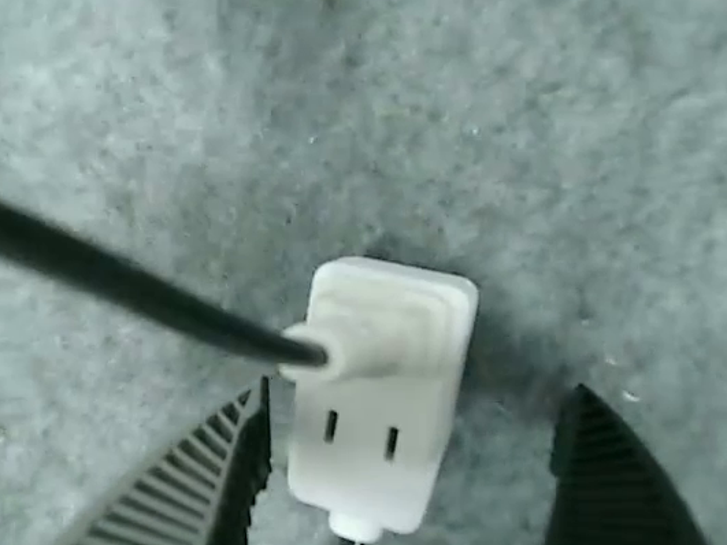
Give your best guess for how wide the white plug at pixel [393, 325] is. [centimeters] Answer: 2.8cm.
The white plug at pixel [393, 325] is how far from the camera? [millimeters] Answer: 105mm.
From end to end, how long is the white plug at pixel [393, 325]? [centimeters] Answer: 5.1cm.
